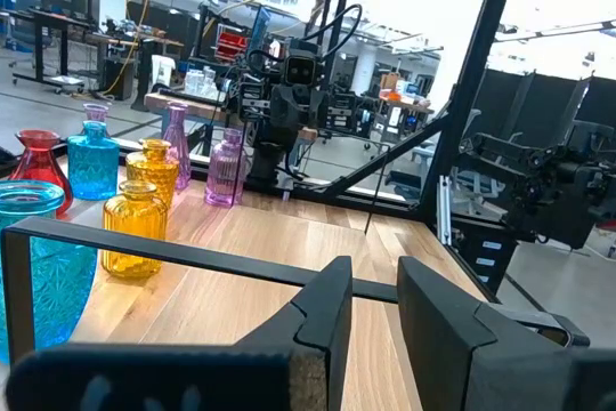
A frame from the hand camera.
Would the round cyan vase located at [19, 199] need a longer hook than the yellow vase located at [134, 211] to pull it in to the camera?
Answer:
no
If the gripper pushed the yellow vase located at [134, 211] sideways away from itself, which way would the yellow vase located at [134, 211] slide, left or right, from the camera's view?
Answer:
left
Pushed sideways the long way to the frame's border, which border does the yellow vase located at [134, 211] hit, right or left?
Answer:
right
